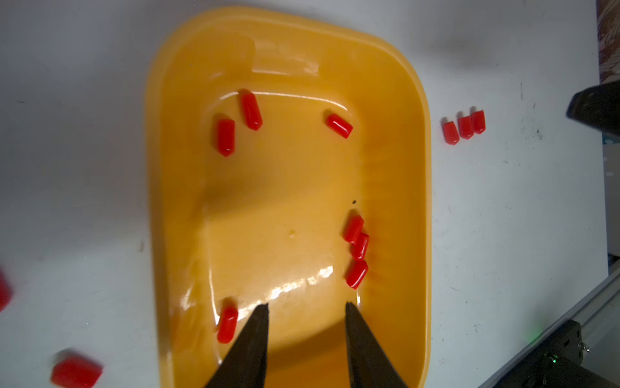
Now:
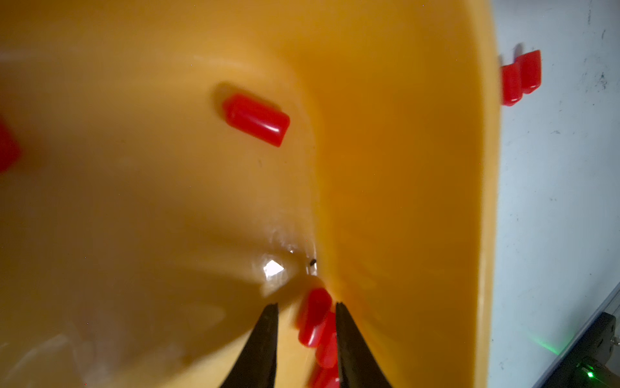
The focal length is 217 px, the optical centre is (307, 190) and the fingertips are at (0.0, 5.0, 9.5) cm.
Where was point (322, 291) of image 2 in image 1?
[358, 216]
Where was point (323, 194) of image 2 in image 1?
[363, 166]
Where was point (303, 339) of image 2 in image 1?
[347, 240]
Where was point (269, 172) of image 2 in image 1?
[340, 150]
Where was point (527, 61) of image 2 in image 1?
[476, 116]
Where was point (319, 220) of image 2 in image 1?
[359, 179]
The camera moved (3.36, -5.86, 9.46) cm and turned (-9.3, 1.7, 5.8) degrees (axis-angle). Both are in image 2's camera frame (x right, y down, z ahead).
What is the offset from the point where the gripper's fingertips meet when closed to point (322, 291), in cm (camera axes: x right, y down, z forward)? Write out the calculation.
In image 1: (358, 216)
Lens distortion: small
Corrected for the turn = (358, 216) rotated by (9.3, -1.7, -5.8) degrees = (352, 176)
Parallax in y = 176 - 291 = -115 px
Pixels from centre = 176 - 190 = -14 px
Depth = (focal length * move down - pixels from centre * move ahead) / parallax = (217 * (-5.86) - (-14) * 9.46) / (-115) = (-1271.62 - (-132.44)) / (-115) = -1139.18 / (-115) = 9.9 cm
Right of the camera ≈ 0.7 cm
Down from the camera ≈ 4.3 cm
From the fingertips = (right, down, depth) - fingertips = (0.7, 4.3, 9.9) - (0.0, 5.0, 9.5) = (0.7, -0.7, 0.4) cm
Is that point where the fingertips would close? maybe
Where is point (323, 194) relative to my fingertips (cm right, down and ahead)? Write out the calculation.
In image 1: (363, 166)
Lens distortion: small
Corrected for the turn = (363, 166) rotated by (9.3, -1.7, -5.8) degrees = (353, 124)
Parallax in y = 124 - 194 = -70 px
Pixels from centre = 124 - 190 = -66 px
Depth = (focal length * move down - pixels from centre * move ahead) / parallax = (217 * (-5.86) - (-66) * 9.46) / (-70) = (-1271.62 - (-624.36)) / (-70) = -647.26 / (-70) = 9.2 cm
Right of the camera = (x - centre x) * depth / focal length = (323 - 307) * 9.2 / 217 = 0.7 cm
Down from the camera = (y - centre y) * depth / focal length = (194 - 190) * 9.2 / 217 = 0.2 cm
From the fingertips = (right, down, depth) - fingertips = (0.7, 0.2, 9.2) - (0.0, 5.0, 9.5) = (0.7, -4.8, -0.3) cm
Is that point where the fingertips would close? no
